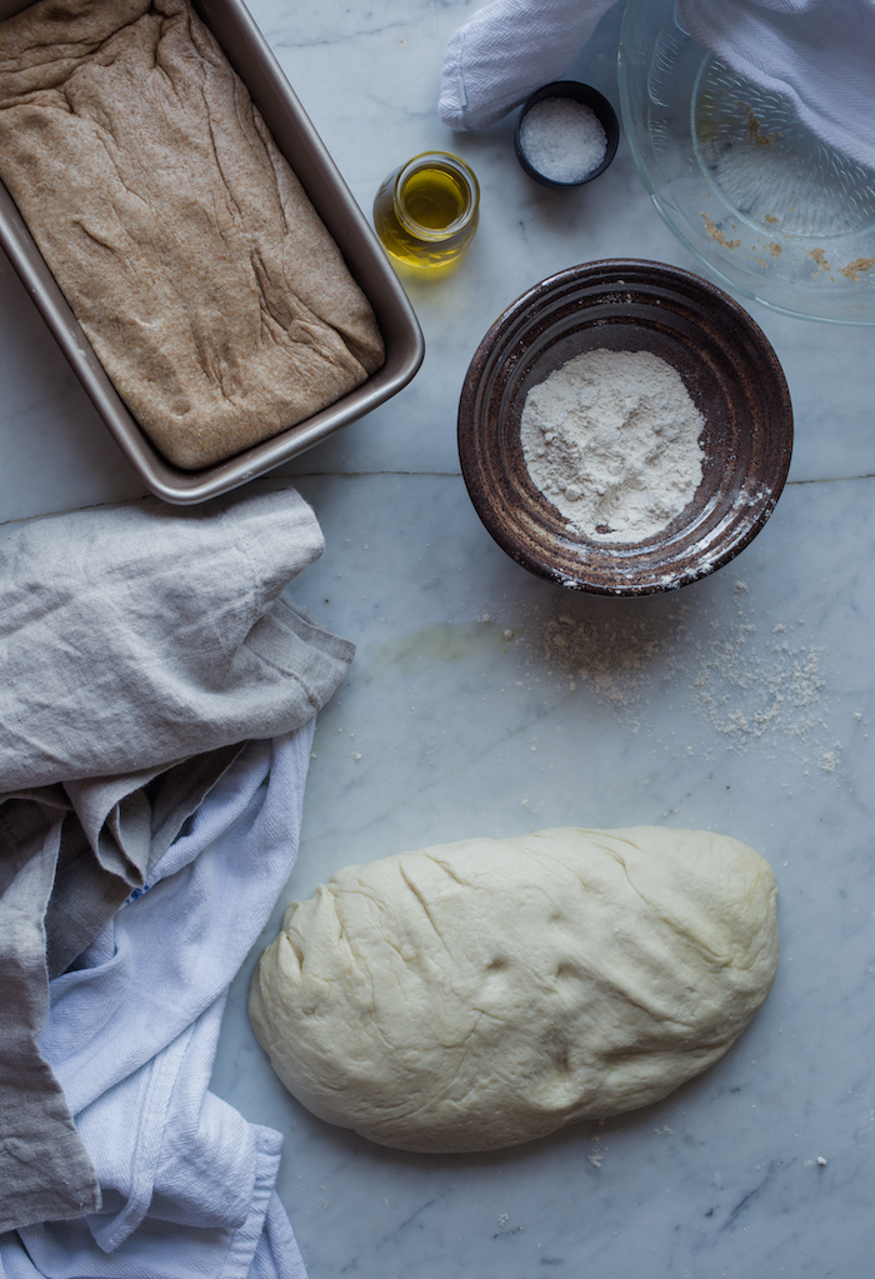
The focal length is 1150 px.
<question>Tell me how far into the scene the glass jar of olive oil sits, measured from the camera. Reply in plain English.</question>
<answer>52.3 centimetres or so.</answer>
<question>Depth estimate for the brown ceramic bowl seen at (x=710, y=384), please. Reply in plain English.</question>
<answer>About 51.5 centimetres.</answer>
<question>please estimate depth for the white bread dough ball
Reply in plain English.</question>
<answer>48.9 centimetres, roughly.</answer>
